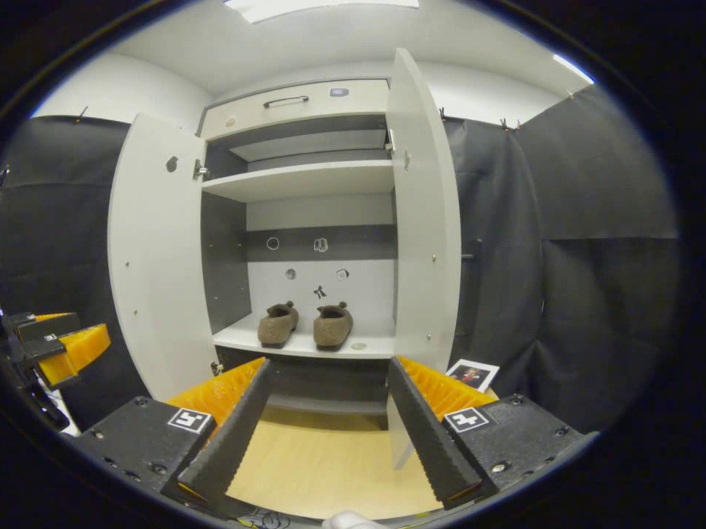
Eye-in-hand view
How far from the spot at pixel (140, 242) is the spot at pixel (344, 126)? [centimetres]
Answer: 55.2 centimetres
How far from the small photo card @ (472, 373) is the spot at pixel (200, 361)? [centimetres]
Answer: 86.4 centimetres
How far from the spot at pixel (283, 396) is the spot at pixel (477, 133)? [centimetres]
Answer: 153.0 centimetres
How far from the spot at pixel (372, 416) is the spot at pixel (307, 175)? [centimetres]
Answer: 77.9 centimetres
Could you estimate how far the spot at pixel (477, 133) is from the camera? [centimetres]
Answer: 92.6 centimetres
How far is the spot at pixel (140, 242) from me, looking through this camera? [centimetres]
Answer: 28.7 centimetres
